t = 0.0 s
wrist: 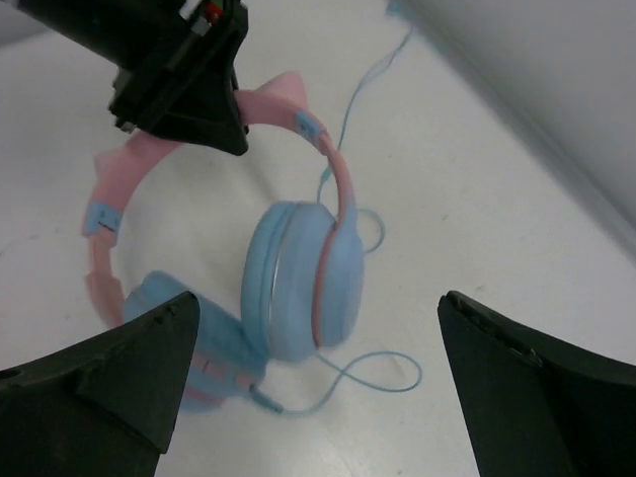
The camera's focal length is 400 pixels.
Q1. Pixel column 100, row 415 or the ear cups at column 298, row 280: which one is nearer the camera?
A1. pixel column 100, row 415

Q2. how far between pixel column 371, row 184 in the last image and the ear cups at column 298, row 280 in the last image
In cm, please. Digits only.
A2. 27.6

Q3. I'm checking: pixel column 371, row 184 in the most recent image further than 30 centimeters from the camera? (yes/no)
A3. yes

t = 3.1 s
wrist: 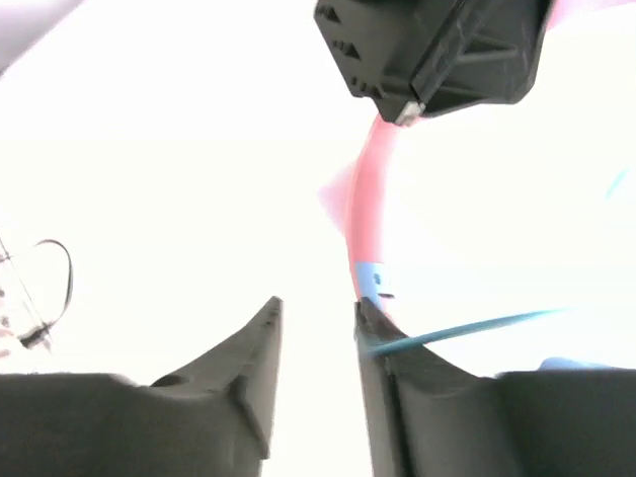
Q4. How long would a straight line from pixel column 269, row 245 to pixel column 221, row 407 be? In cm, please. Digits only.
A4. 26.9

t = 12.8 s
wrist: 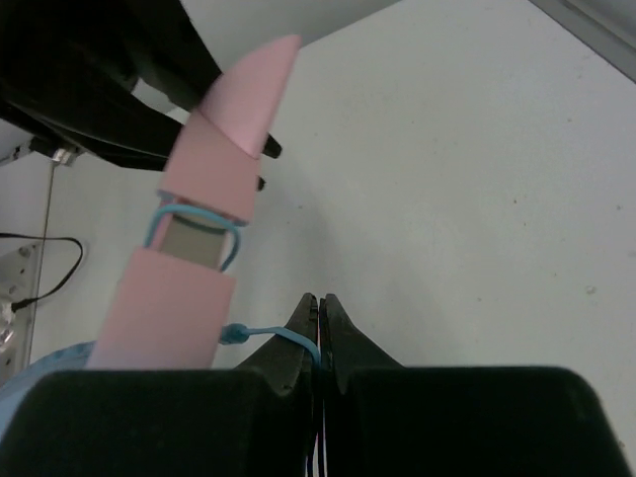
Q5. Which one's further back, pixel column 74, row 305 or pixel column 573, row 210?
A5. pixel column 74, row 305

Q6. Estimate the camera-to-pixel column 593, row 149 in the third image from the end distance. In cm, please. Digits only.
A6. 50.0

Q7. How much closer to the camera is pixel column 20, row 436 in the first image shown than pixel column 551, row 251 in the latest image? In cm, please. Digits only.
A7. 26.7

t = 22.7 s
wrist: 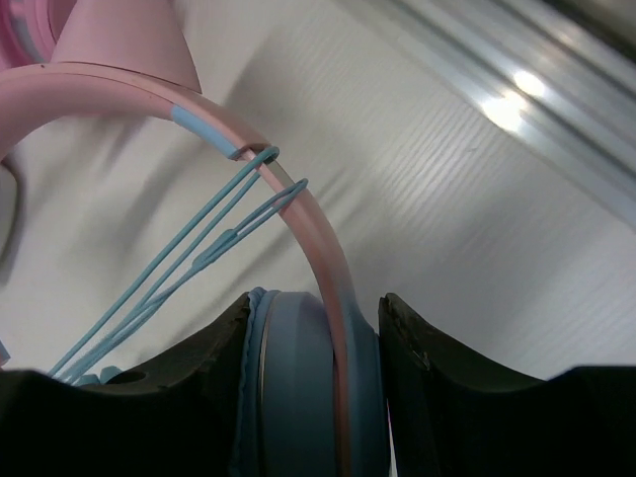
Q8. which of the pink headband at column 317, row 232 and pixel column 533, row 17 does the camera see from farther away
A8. pixel column 533, row 17

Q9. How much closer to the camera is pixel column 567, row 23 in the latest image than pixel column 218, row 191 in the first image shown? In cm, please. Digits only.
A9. 27.3

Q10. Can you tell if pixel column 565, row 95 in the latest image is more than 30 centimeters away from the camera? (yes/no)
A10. no

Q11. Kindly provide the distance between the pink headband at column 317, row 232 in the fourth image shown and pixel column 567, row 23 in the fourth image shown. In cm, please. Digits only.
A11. 15.9

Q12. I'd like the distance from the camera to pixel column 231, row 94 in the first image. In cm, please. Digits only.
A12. 26.2

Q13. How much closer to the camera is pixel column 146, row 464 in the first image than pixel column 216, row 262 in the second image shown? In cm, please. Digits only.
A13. 23.9

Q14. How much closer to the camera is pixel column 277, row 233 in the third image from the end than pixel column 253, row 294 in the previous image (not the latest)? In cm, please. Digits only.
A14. 6.0

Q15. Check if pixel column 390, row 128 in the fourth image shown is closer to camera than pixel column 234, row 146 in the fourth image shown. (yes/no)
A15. no

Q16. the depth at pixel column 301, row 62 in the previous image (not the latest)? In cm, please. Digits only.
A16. 56.0

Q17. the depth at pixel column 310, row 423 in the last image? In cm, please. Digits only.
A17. 9.9

